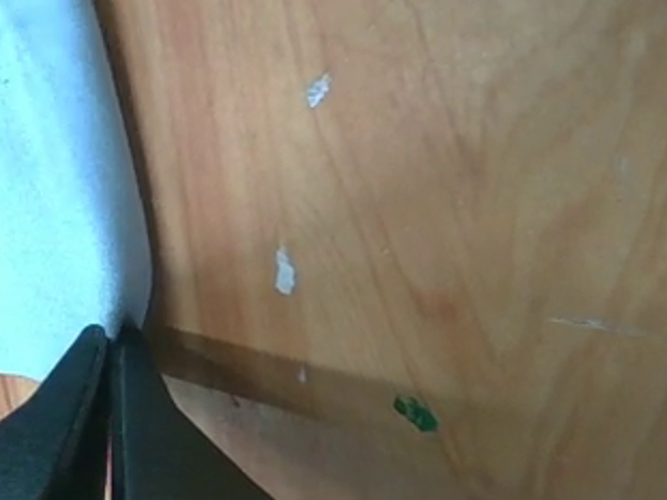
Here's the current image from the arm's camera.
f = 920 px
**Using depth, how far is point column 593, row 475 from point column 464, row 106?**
about 4.6cm

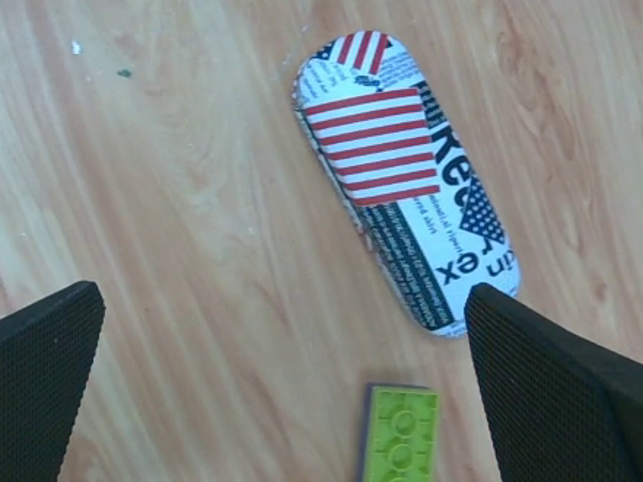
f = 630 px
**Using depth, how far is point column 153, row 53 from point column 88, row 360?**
about 20.2cm

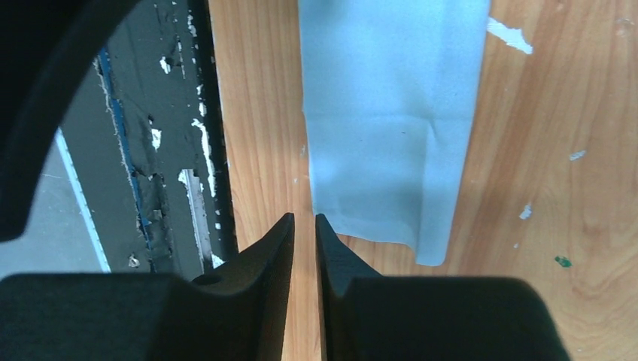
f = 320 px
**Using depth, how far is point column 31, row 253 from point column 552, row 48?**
about 42.3cm

